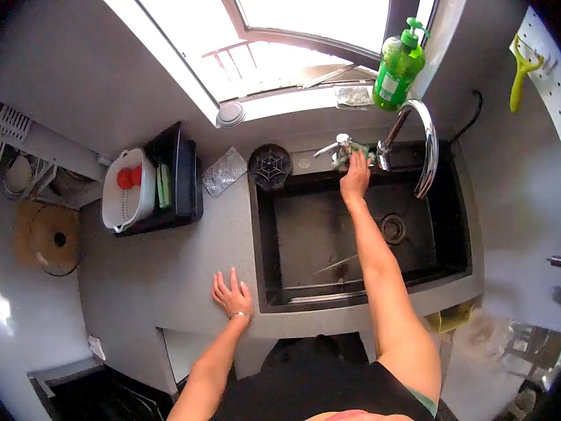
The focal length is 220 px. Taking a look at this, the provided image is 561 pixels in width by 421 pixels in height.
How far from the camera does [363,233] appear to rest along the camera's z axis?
17.46 inches

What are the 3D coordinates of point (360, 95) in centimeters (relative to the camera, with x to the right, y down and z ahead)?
(20.9, -29.5, 47.6)

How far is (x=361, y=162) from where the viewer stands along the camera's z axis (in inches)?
21.05

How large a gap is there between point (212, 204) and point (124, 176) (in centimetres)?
29.6

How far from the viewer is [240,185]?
2.019ft

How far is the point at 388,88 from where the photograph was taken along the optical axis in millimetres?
385

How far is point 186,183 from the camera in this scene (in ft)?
1.69

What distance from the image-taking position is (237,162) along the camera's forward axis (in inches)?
24.47

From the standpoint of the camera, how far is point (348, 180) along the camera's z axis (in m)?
0.52

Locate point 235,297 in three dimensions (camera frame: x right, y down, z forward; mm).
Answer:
(-118, 231, 534)

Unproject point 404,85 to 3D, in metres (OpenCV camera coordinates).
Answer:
(0.276, -0.273, 0.358)

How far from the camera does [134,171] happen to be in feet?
1.69

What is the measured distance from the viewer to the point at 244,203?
1.969 feet

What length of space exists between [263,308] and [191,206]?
0.33 metres
